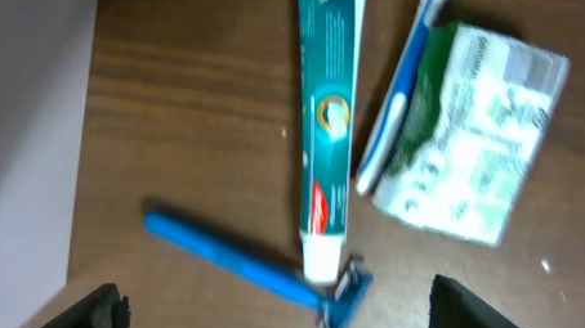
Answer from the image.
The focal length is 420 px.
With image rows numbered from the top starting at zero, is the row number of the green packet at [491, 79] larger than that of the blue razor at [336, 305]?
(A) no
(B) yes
(A) no
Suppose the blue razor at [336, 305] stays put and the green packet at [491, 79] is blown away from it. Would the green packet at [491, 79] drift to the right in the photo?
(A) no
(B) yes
(B) yes
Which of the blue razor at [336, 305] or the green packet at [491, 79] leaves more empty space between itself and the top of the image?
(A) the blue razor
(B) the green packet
(A) the blue razor
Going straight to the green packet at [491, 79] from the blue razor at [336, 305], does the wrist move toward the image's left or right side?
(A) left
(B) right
(B) right
